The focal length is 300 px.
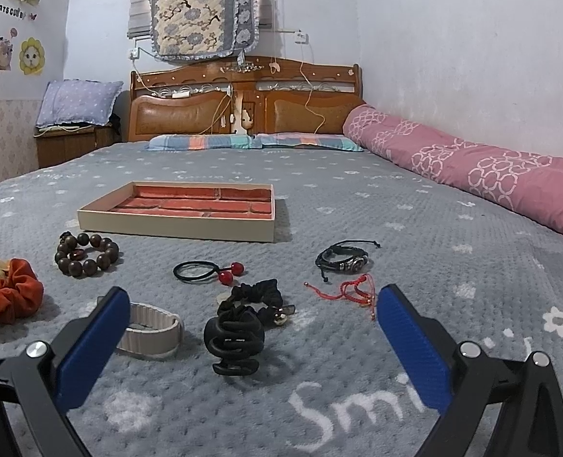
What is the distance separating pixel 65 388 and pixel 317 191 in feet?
2.303

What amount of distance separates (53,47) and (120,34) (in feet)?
2.066

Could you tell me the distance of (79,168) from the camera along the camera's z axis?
991 millimetres

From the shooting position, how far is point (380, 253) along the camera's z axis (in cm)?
40.5

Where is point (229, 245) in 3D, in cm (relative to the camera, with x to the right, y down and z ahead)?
(-7.4, 2.5, 42.6)

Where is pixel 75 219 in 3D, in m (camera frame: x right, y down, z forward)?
(-0.396, -0.010, 0.478)

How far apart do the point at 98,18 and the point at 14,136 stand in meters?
1.265

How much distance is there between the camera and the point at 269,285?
0.295 meters

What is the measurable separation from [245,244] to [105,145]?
6.403ft

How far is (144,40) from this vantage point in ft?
6.067

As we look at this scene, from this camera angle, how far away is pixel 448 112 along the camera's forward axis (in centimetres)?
112.8

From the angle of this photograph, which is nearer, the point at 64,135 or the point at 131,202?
the point at 131,202

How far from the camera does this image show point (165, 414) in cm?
15.3

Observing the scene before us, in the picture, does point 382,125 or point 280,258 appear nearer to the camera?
point 280,258

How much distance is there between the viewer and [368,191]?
0.748 metres

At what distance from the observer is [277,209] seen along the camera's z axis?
1.939 feet

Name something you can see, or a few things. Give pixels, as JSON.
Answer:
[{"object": "orange scrunchie", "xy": [2, 291]}, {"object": "beige watch band", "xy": [149, 329]}, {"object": "black leather bracelet", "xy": [343, 259]}, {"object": "pink rolled quilt", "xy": [518, 182]}, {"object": "wooden bead bracelet", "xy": [87, 254]}, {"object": "red string bracelet", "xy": [353, 291]}]

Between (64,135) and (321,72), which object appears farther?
(321,72)
